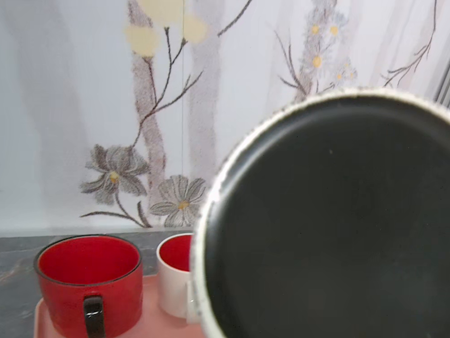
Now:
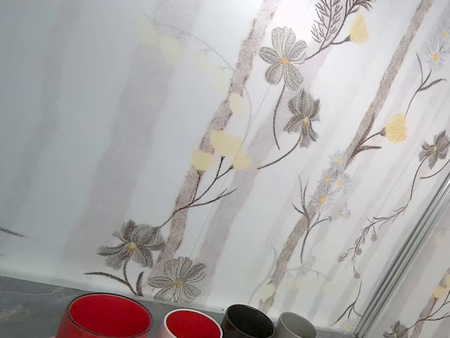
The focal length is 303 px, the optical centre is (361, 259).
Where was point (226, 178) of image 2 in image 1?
[183, 60]
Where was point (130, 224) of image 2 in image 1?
[98, 149]
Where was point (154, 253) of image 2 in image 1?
[142, 178]
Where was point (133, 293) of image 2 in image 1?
[140, 226]
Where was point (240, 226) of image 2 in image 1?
[225, 123]
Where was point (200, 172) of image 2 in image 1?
[148, 59]
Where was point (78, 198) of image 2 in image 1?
[23, 132]
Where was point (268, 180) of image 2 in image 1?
[238, 50]
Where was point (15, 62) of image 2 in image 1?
out of view
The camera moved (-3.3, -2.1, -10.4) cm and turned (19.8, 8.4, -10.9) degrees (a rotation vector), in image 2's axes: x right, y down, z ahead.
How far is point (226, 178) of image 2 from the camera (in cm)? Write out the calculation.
Match in image 1: (183, 60)
Lens distortion: small, but non-square pixels can throw off triangulation
Depth by eye ≈ 61.8 cm
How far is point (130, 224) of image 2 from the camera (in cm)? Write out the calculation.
Match in image 1: (98, 149)
Lens distortion: small, but non-square pixels can throw off triangulation
Depth by eye ≈ 55.3 cm
